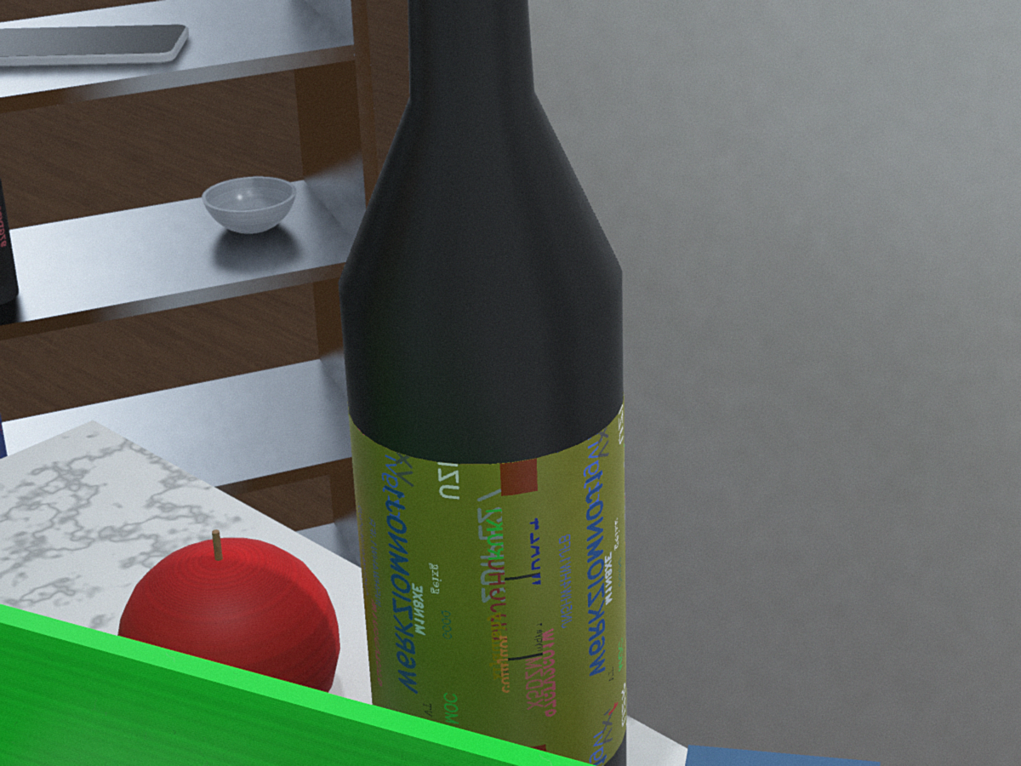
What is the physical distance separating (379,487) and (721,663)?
48.6 cm

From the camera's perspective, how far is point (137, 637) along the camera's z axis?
618 mm

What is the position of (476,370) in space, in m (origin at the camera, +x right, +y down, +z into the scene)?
(-0.009, -0.003, 0.495)

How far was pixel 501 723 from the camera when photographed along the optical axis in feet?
1.79

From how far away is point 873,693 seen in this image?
0.91 metres

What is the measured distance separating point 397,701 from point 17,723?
10.6 centimetres

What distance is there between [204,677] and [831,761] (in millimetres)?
182

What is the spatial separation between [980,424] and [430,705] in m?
0.34

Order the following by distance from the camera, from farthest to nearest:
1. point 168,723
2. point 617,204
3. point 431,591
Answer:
1. point 617,204
2. point 431,591
3. point 168,723

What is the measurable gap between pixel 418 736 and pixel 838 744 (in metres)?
0.52

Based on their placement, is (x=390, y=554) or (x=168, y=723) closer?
(x=168, y=723)

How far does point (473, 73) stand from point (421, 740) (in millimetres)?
162

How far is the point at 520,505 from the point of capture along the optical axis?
1.685ft

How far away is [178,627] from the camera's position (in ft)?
2.00

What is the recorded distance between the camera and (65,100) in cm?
146.9

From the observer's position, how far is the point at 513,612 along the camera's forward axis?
528 mm

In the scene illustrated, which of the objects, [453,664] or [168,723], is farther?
[453,664]

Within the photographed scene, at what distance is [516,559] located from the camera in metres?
0.52

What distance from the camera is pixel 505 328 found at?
49.1cm

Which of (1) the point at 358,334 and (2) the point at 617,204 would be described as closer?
(1) the point at 358,334

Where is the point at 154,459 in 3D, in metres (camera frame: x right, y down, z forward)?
(-0.150, 0.032, 0.825)

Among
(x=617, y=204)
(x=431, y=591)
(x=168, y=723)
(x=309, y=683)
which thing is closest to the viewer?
(x=168, y=723)

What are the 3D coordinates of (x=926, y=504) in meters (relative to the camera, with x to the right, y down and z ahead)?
(0.179, 0.052, 0.843)
